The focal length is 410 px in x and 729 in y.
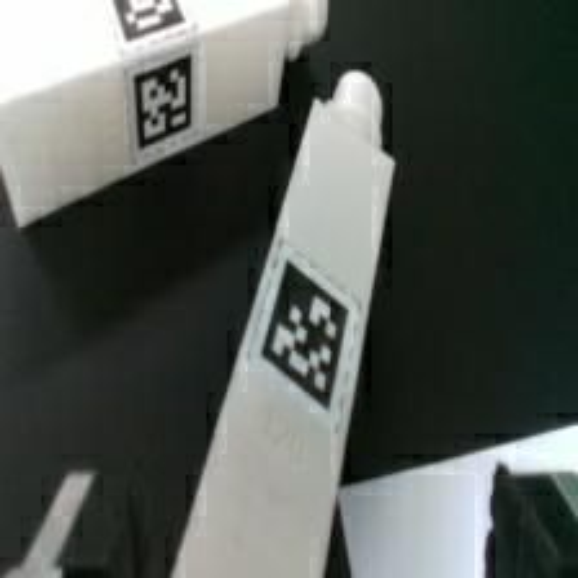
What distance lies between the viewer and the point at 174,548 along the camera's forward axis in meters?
0.116

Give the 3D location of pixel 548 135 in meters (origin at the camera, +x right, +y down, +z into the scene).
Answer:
(0.139, -0.046, 0.223)

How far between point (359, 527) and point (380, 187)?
63 millimetres

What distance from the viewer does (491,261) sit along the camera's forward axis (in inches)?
7.14

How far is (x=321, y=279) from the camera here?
0.120m

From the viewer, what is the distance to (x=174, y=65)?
140 mm

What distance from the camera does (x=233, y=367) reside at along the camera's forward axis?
13.7cm

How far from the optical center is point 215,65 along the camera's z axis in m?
0.150

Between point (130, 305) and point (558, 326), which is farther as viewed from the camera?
point (558, 326)

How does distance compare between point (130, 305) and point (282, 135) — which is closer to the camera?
point (130, 305)

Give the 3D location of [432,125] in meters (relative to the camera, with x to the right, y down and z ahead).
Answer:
(0.069, -0.044, 0.201)

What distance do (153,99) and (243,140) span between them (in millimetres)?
39

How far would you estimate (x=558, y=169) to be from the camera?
21.5 centimetres

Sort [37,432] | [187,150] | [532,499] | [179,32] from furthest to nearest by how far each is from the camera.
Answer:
[187,150] > [179,32] > [37,432] > [532,499]

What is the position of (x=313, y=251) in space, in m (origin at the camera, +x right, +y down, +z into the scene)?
(0.006, -0.006, 0.122)

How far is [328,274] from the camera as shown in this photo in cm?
12.1

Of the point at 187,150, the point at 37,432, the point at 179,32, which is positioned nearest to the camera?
the point at 37,432

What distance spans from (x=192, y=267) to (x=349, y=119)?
2.50 inches

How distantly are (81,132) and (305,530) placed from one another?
0.327ft

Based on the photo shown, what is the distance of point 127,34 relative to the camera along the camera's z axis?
132 mm

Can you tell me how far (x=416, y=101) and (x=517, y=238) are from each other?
60 millimetres
